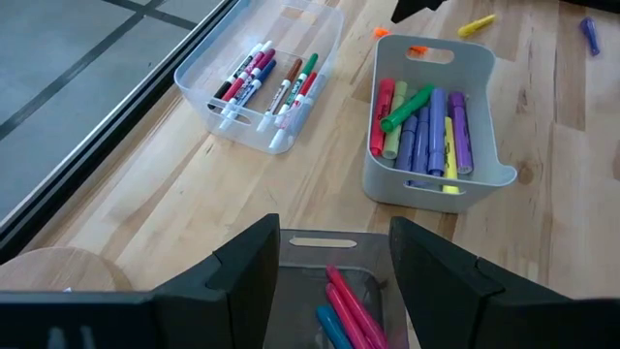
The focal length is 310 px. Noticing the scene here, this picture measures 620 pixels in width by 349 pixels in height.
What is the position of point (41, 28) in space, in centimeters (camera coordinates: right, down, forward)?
(-162.0, -89.4, 186.1)

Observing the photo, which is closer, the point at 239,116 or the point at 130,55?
the point at 239,116

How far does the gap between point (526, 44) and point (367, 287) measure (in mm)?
482

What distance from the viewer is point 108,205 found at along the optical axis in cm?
35.4

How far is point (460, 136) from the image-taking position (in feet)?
1.256

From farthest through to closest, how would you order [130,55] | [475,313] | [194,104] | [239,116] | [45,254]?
[130,55], [239,116], [194,104], [45,254], [475,313]

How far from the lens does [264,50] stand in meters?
0.468

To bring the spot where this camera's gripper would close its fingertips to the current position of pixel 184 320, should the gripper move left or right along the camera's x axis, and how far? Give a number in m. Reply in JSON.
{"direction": "left", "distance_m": 0.026}

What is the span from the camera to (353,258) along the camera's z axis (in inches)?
11.93

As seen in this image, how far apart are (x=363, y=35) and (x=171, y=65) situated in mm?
300

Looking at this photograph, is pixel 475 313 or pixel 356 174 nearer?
pixel 475 313

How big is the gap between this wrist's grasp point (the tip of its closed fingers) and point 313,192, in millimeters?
256

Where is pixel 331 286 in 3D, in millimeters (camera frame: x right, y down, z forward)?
(19, 105, 306)

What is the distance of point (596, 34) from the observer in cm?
51.9

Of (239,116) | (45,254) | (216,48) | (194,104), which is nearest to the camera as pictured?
(45,254)

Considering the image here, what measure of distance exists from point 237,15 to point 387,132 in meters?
0.266

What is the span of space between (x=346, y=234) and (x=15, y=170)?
1755mm

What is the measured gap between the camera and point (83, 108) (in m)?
1.563

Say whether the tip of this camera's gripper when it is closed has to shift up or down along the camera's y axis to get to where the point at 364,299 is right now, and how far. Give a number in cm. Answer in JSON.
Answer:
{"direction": "down", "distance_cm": 9.9}

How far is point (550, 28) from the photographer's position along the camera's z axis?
52.9cm

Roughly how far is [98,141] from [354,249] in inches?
13.05

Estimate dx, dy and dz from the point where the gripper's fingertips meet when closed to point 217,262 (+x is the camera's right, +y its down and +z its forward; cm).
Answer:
(-3.1, 0.0, -4.0)

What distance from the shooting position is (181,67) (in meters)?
0.345

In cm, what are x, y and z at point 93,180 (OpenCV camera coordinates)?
(-25.9, 0.3, 36.8)

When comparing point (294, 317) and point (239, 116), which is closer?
point (294, 317)

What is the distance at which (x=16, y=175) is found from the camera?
1.364 meters

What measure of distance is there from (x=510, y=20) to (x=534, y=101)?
191mm
